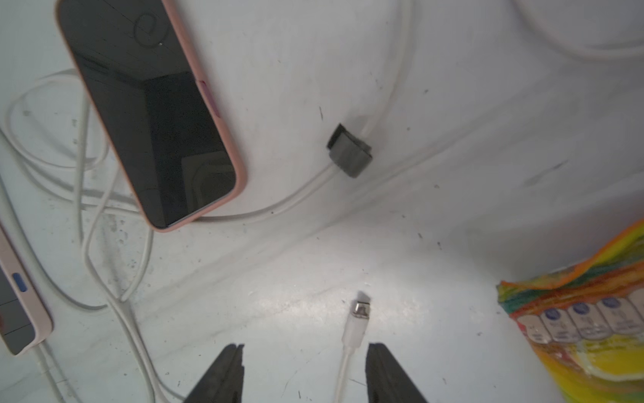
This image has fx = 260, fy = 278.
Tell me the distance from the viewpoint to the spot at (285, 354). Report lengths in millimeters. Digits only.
163
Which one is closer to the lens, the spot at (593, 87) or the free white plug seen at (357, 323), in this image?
spot at (593, 87)
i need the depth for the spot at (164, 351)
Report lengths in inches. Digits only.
7.6
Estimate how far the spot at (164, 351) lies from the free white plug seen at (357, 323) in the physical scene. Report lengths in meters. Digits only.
0.160
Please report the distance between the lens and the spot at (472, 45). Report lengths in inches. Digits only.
4.5
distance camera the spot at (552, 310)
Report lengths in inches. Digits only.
4.2
